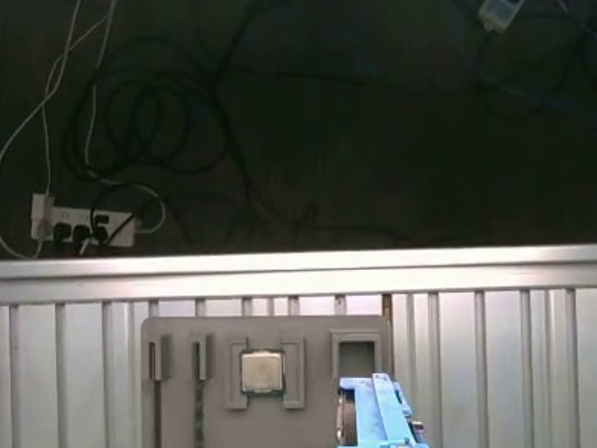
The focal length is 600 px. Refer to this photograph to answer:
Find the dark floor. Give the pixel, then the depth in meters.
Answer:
(172, 133), 1.389 meters

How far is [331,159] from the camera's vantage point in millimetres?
1359

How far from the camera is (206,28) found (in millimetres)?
1407

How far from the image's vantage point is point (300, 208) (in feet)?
4.431

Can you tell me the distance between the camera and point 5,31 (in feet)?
4.743

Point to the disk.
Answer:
[346, 419]

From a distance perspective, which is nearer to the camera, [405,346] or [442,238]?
[405,346]

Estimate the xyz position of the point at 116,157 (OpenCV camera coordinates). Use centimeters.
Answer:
(-40.0, -14.4, 139.2)

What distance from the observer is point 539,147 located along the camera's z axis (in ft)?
4.395

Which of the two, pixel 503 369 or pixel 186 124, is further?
pixel 186 124

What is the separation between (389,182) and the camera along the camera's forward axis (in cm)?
134.6

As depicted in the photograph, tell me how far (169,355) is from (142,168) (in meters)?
0.944

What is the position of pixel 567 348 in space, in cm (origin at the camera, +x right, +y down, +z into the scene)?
(23.0, 10.6, 49.1)

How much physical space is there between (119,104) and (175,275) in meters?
0.981

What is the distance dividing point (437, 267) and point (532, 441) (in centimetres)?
16.9

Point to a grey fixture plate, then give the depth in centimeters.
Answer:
(194, 415), 48.5 centimeters

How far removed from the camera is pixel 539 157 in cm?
133.7

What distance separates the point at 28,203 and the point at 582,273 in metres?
1.230

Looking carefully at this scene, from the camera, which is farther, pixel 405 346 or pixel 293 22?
pixel 293 22

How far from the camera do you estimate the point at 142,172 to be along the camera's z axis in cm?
138.3
